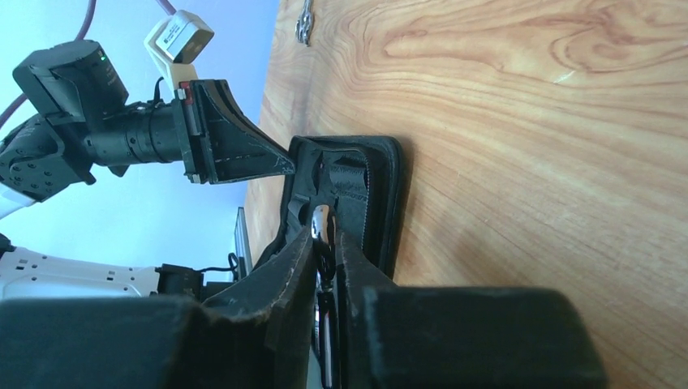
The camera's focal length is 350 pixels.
Q: Which is more close to camera, the spot at pixel (20, 219) or the spot at pixel (103, 106)?
A: spot at pixel (103, 106)
Q: distance from camera to the spot at pixel (182, 130) in metres?
A: 0.33
Q: Which one is deeper in the image, the spot at pixel (33, 79) or the spot at pixel (513, 79)?
A: spot at pixel (33, 79)
Q: What is the Euclidean distance between the spot at pixel (33, 79) and the spot at pixel (182, 130) in metres?
A: 0.12
Q: What's the 3D distance the spot at pixel (635, 50) to the spot at pixel (513, 79) in metres?
A: 0.04
Q: Estimate the distance between the camera and the spot at pixel (410, 232). In metres, please.
A: 0.17
